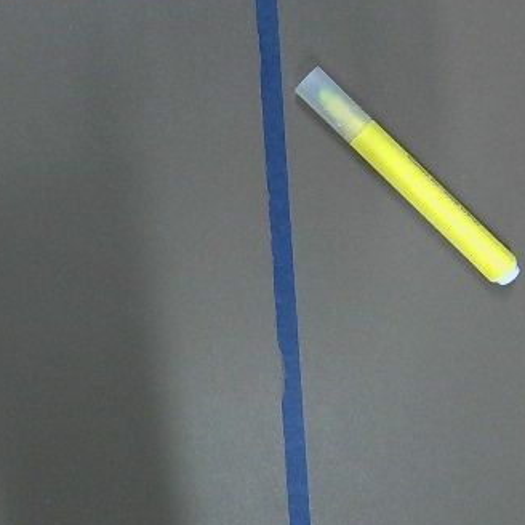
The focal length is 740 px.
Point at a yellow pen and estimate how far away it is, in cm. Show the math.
Position in the image: (407, 175)
Edges: (303, 78), (514, 279)
Size in the image = √((514 - 303)² + (279 - 78)²) = 291 px
Real size ≈ 13.4 cm
Distance from the camera = focal length · real size / size in the image = 740 · 13.4 / 291 = 34.1 cm
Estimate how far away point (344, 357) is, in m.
0.355
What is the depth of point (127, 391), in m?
0.357
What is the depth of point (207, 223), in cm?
35.1
